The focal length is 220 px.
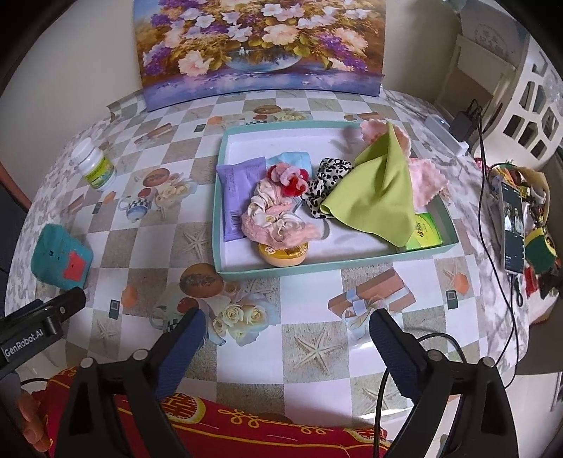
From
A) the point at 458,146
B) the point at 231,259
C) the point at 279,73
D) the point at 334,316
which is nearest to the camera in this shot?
the point at 334,316

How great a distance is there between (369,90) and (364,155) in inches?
12.26

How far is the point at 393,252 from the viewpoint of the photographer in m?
0.24

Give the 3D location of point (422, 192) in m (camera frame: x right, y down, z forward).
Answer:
(0.194, -0.078, 0.255)

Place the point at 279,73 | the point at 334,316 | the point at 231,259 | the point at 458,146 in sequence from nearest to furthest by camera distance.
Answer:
the point at 334,316, the point at 231,259, the point at 458,146, the point at 279,73

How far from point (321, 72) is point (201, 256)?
469 millimetres

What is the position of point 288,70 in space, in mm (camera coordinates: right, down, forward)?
(7, -400, 368)

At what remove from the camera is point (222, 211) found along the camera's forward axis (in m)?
0.24

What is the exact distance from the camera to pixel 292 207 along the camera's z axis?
0.24 metres

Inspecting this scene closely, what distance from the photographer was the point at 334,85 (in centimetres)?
39.4

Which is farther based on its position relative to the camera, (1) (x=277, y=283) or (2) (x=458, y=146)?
(2) (x=458, y=146)

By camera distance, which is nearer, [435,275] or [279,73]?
[435,275]

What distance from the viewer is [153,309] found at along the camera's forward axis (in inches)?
8.30

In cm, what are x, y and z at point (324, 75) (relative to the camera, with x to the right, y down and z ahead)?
(9.2, -39.7, 37.6)

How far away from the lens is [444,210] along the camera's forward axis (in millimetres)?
234

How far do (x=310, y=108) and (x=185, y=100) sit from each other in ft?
1.02

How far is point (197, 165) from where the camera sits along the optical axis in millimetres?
302

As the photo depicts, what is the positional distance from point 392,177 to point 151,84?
0.58 m

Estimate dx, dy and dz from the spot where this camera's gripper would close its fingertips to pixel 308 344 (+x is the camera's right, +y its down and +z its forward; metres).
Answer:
(0.022, 0.060, 0.070)

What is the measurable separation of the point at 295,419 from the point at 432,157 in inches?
18.38

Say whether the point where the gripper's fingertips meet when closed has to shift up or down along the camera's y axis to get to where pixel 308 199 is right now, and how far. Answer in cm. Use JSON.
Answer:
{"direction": "up", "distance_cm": 9.2}

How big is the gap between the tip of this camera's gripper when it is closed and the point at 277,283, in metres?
0.10

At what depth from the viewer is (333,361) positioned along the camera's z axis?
19.1 centimetres

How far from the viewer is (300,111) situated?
1.179 ft

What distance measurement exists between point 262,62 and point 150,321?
0.53 meters

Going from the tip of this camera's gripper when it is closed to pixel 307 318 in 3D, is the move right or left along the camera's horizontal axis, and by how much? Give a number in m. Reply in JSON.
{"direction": "right", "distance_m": 0.022}

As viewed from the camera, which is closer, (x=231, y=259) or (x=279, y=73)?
(x=231, y=259)
